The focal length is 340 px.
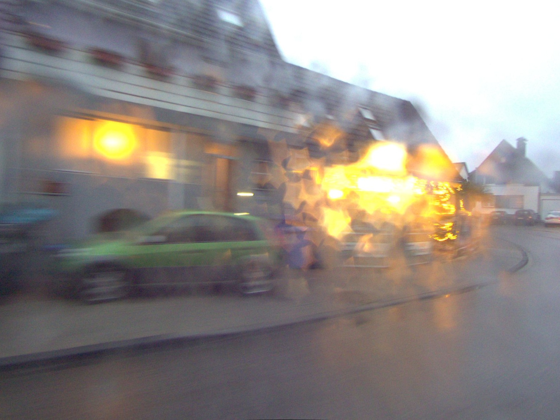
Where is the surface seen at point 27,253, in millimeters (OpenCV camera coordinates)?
(-5035, 826, 7001)

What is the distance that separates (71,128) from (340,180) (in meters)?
8.77

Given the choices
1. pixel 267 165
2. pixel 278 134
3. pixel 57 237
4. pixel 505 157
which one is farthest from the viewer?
pixel 505 157

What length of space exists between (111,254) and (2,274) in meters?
1.42

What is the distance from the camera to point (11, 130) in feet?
23.8

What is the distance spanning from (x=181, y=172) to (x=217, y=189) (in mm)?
1200

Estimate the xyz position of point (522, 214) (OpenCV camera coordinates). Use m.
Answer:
(25.62, 0.45, 35.74)

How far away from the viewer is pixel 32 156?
7.51 meters

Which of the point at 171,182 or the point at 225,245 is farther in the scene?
the point at 171,182

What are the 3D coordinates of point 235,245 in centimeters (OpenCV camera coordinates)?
(-77, 59, 606)

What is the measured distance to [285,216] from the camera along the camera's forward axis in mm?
9339

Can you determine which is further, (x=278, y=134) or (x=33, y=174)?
(x=278, y=134)

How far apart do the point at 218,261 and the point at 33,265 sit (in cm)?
392

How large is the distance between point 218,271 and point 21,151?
17.0ft

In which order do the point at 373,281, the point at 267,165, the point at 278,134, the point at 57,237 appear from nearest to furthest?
1. the point at 57,237
2. the point at 373,281
3. the point at 278,134
4. the point at 267,165

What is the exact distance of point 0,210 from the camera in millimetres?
6892

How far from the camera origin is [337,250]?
899cm

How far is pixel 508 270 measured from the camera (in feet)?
32.1

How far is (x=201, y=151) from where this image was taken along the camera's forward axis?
949 cm

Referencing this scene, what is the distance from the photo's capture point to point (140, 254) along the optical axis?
5.45 metres

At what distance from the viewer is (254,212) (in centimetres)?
1022

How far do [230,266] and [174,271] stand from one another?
0.93 metres

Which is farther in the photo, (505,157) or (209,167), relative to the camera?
(505,157)
